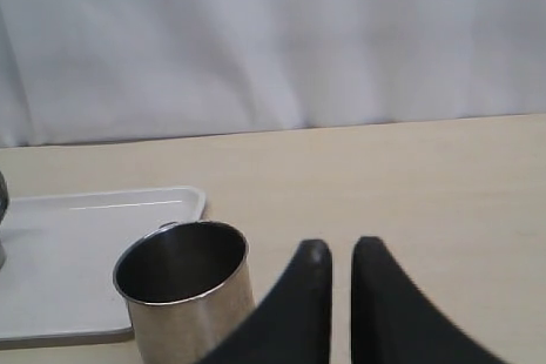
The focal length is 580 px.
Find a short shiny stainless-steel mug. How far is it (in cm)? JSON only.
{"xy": [183, 277], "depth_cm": 41.0}
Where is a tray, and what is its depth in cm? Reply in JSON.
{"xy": [53, 295], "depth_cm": 46.9}
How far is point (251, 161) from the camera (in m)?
0.655
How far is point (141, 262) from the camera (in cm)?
38.2
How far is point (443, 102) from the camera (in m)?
0.703
